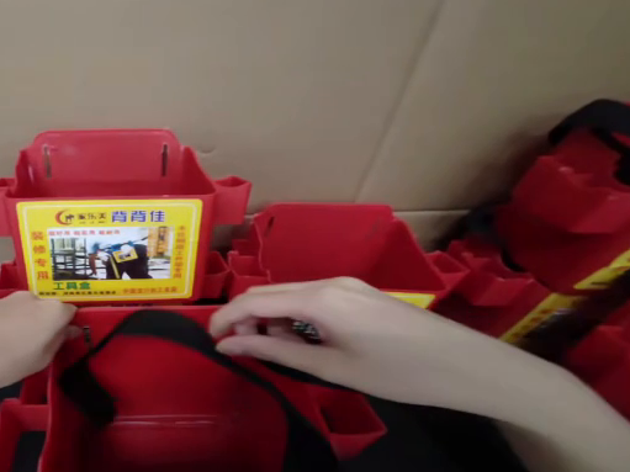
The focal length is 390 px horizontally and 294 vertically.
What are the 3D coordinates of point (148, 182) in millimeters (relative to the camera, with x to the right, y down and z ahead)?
(-138, -66, 342)

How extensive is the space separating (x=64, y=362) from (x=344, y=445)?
0.552ft

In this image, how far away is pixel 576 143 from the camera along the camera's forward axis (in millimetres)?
452

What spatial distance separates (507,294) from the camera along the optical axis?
0.47 metres

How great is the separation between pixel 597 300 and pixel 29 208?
0.50 m

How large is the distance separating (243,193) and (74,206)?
133mm

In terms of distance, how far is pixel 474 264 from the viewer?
19.83 inches

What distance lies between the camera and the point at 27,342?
0.15m

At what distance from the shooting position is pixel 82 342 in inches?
8.47

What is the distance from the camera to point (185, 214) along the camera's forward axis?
267 mm

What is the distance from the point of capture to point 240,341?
20.9 cm

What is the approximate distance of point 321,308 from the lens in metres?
0.20

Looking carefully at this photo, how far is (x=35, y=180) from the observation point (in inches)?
11.32

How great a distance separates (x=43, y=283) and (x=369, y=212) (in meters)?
0.34

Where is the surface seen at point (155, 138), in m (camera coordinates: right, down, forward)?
(-0.127, -0.115, 0.331)

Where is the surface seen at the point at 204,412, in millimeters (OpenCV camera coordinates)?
(-76, 182, 303)
